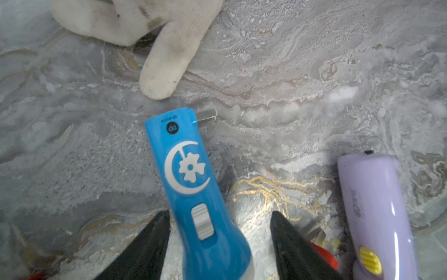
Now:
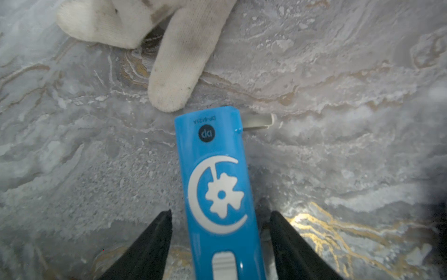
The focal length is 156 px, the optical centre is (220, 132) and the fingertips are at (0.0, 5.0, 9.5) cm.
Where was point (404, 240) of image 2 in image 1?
[317, 189]
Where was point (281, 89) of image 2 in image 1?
[243, 88]
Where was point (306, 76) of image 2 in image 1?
[259, 80]
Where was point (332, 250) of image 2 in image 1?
[276, 199]
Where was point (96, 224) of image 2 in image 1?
[84, 197]
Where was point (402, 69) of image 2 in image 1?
[315, 80]
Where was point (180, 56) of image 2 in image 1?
[168, 56]
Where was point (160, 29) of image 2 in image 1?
[151, 34]
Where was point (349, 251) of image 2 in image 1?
[286, 199]
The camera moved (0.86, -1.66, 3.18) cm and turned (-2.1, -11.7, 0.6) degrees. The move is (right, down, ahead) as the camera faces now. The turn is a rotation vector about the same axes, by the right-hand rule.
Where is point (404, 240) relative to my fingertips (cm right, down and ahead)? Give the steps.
Same point in image 1: (317, 189)
Lens distortion: small
With the camera's turn undone = (317, 189) rotated by (2.1, 11.7, -0.6) degrees = (367, 190)
Disparity in y = 190 − 240 = -50 px
Pixels from centre = 190 − 132 = 58 px
Depth = (focal length × move down − pixels from centre × move ahead) / disparity = (156 × (-1.66) − 58 × 3.18) / (-50) = (-258.96 − 184.44) / (-50) = -443.4 / (-50) = 8.9 cm
Right of the camera ≈ 10.5 cm
Down from the camera ≈ 5.7 cm
Offset = (right, down, depth) − fingertips = (10.5, 5.7, 8.9) − (0.0, 5.0, 9.5) = (10.5, 0.7, -0.6) cm
Would the fingertips close on that exact spot? no
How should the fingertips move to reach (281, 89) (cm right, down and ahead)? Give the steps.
Same point in image 1: (243, 88)
Lens distortion: small, but non-square pixels can throw off triangulation
Depth by eye ≈ 9.8 cm
Right of the camera ≈ 3.9 cm
Down from the camera ≈ -2.5 cm
Offset = (right, down, depth) − fingertips = (3.9, -2.5, 9.8) − (0.0, 5.0, 9.5) = (3.9, -7.5, 0.3) cm
Would the fingertips close on that exact spot? no
